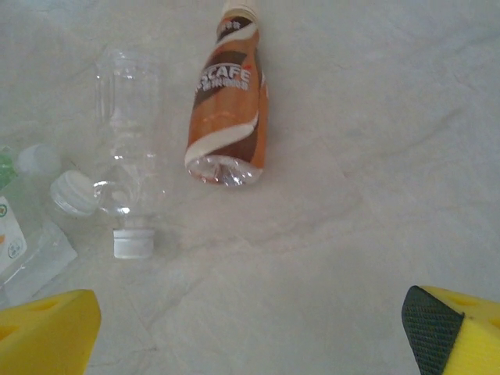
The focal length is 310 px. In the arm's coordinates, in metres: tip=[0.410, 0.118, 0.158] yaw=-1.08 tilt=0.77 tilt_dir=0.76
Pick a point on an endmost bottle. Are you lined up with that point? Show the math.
Endmost bottle: pixel (226, 144)
Spot straight below the gripper: (301, 287)
Gap right in the picture ≈ -0.036 m
Gap up in the picture ≈ 0.092 m
Picture right, in the arm's axes = (cos(yaw), sin(yaw)) = (cos(-1.08), sin(-1.08)) = (0.471, -0.882)
Picture up, in the arm's axes = (-sin(yaw), cos(yaw)) = (0.882, 0.471)
Move = gap right * picture right + gap up * picture up = -0.036 * (0.471, -0.882) + 0.092 * (0.882, 0.471) = (0.064, 0.075) m
Goal = tip + move = (0.410, 0.118) + (0.064, 0.075) = (0.474, 0.193) m
Length of the move = sqrt(0.064^2 + 0.075^2) = 0.099 m
Lined up (within 0.02 m)? 0.099 >= 0.02, so no
